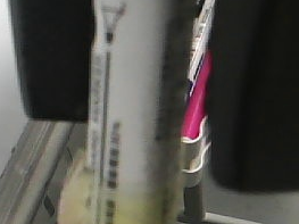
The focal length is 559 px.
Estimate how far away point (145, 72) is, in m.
0.078
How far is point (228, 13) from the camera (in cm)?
8.6
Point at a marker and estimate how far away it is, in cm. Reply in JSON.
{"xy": [130, 151], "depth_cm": 8.4}
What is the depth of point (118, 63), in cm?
7.9
